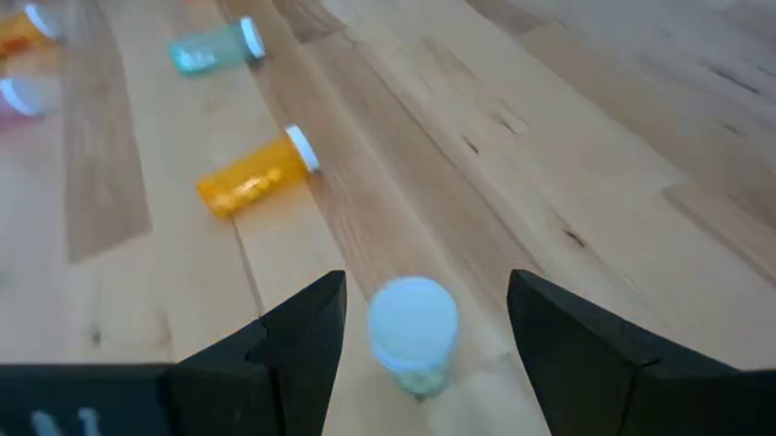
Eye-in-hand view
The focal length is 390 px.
<question>Suppose a robot must pull the small teal bottle at (206,52), not push it, so it lines up with the image centre. Which side of the small teal bottle at (206,52) should the gripper hold, right or left?</question>
<answer>right</answer>
<question>Suppose the picture were reflected as in a mirror. Where would the gripper sit relative to the small teal bottle at (206,52), right or left?</question>
<answer>left</answer>
